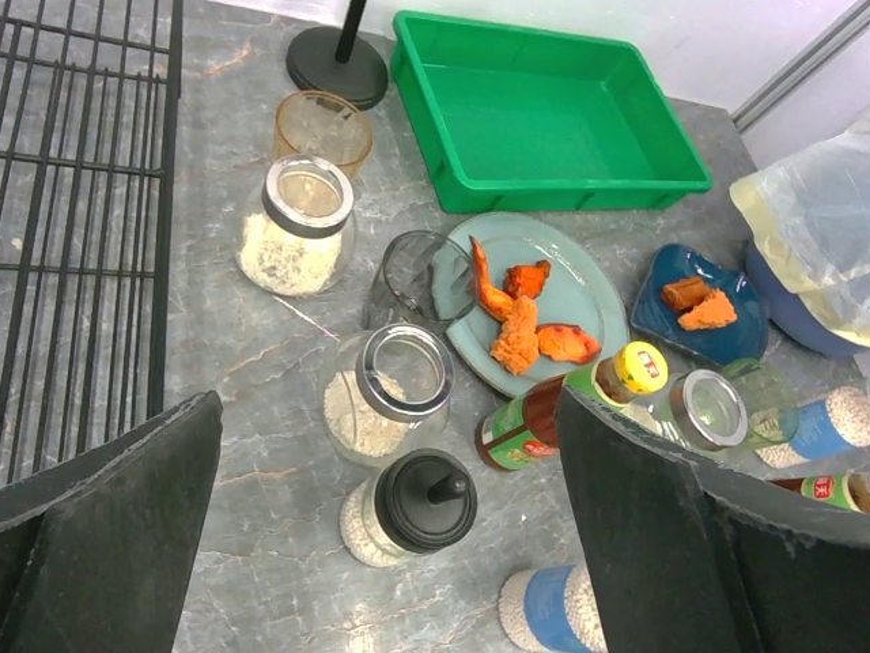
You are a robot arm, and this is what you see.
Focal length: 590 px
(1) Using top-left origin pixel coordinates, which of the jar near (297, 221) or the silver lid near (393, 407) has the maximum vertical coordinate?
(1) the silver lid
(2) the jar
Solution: (1) the silver lid
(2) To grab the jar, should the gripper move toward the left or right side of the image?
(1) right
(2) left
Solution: (2) left
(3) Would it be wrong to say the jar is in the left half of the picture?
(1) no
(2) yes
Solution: (1) no
